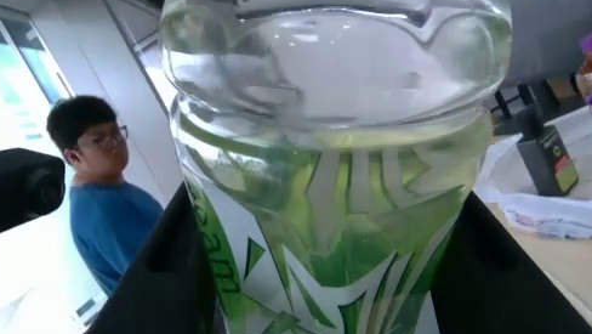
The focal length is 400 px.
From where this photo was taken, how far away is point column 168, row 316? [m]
0.070

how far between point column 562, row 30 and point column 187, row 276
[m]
0.967

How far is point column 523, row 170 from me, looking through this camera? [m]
0.680

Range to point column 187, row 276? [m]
0.079

